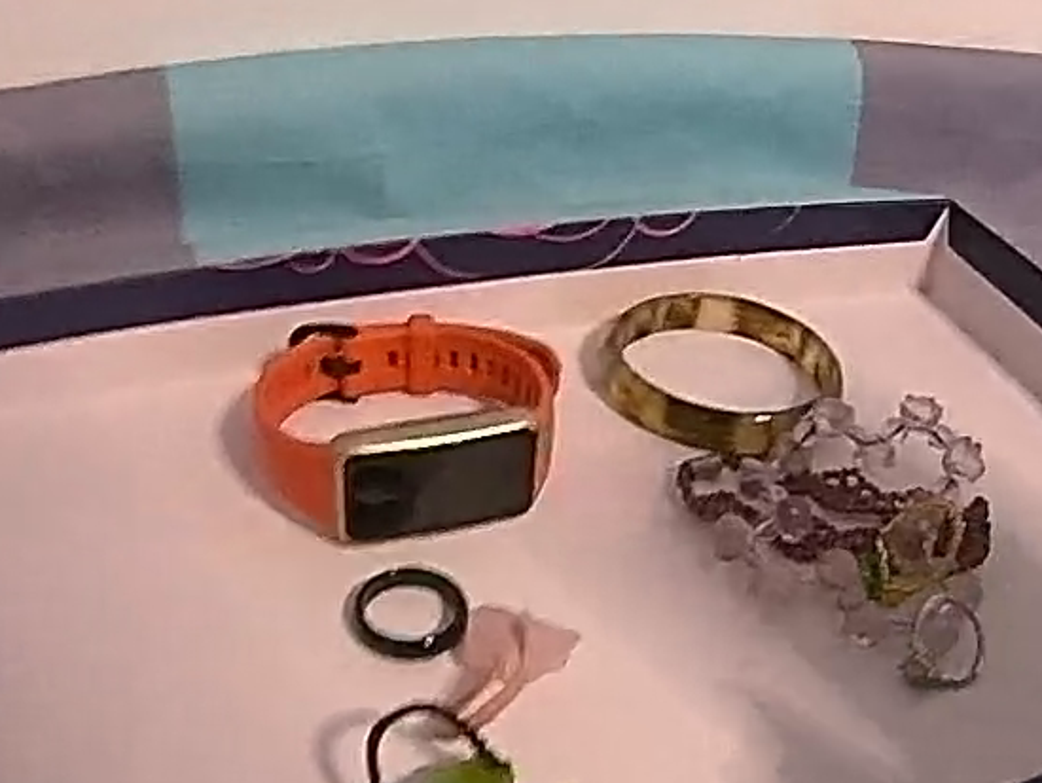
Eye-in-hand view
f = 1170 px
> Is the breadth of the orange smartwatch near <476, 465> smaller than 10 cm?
Yep.
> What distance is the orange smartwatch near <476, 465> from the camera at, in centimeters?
23.7 cm.
